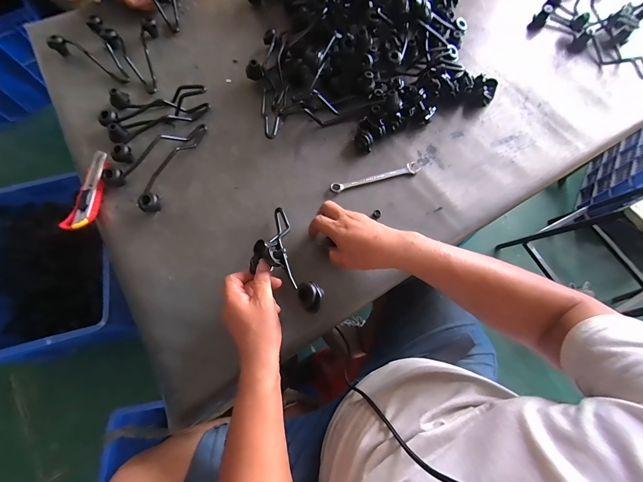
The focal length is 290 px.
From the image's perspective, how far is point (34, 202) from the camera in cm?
98.2

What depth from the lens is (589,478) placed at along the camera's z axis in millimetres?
201

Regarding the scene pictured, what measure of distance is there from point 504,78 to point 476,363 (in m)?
0.602

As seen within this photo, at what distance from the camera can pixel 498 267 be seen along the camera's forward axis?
39.0 centimetres

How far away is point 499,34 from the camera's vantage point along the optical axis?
2.173ft

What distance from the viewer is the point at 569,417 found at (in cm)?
25.1

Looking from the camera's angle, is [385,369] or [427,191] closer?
[385,369]

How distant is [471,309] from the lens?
0.397 metres

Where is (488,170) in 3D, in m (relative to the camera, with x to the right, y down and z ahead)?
(0.315, -0.133, 0.540)

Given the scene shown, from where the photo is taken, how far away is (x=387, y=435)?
13.23 inches

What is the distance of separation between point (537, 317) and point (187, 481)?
0.508 m

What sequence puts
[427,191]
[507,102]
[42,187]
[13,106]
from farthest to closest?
[13,106], [42,187], [507,102], [427,191]

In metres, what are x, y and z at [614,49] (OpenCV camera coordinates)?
(0.653, -0.428, 0.638)

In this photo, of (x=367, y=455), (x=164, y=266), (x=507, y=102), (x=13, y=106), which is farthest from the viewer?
(x=13, y=106)

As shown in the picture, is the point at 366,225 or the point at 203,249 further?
the point at 203,249

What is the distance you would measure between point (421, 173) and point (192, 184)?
16.52 inches

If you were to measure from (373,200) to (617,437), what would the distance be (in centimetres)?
39.5

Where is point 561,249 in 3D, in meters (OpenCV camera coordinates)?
(1.092, 0.041, 1.304)

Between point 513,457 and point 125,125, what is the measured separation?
73.2cm

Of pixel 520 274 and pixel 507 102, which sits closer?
pixel 520 274

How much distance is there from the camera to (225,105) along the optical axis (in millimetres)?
582

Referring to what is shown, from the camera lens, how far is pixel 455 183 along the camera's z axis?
528 mm

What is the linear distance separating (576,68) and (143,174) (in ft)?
3.064
